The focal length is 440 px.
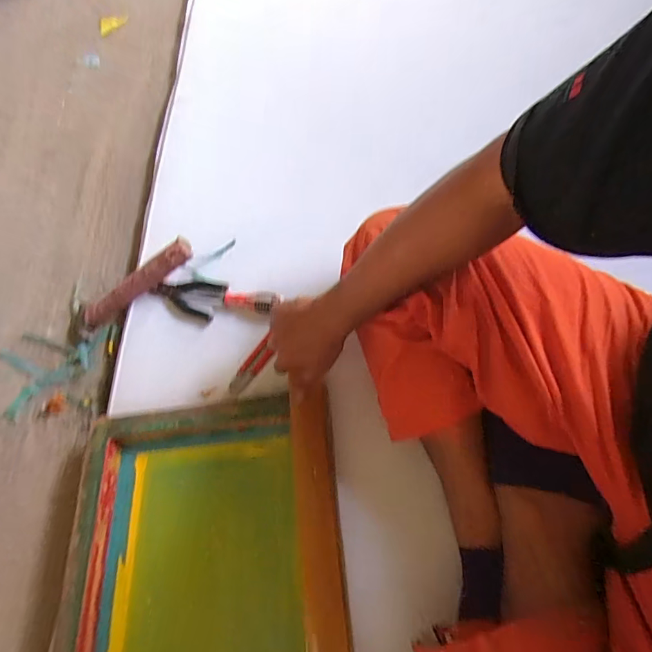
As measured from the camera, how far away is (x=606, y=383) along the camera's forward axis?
448 millimetres

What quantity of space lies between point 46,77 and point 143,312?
0.824 m

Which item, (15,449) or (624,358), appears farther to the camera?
(15,449)

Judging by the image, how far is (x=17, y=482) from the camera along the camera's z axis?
674 millimetres

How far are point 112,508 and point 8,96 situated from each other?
108.0cm

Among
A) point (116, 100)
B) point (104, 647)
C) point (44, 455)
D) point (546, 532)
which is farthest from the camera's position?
point (116, 100)

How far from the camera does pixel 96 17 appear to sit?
1.159 m

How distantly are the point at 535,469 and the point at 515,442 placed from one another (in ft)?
0.107

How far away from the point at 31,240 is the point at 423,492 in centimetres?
89.4

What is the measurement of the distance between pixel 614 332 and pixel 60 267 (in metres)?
0.933

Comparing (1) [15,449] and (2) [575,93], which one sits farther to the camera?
(1) [15,449]

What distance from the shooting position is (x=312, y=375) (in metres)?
0.588

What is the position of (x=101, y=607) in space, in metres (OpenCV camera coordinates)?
(-0.279, 0.350, 0.545)

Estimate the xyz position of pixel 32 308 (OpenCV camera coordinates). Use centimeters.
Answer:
(-54.7, -3.2, 81.6)

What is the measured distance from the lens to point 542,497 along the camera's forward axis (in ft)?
1.511

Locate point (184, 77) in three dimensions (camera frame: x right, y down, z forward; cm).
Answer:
(-32.4, -56.9, 100.3)

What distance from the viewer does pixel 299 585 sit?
563 millimetres

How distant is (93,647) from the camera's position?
1.712 feet

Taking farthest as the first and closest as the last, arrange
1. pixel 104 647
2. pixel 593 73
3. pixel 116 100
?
pixel 116 100, pixel 104 647, pixel 593 73

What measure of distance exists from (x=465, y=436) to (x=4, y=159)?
1.157 meters

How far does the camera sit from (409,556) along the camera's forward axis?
615 millimetres

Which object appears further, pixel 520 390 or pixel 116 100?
pixel 116 100

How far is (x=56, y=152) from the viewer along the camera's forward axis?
0.994 meters
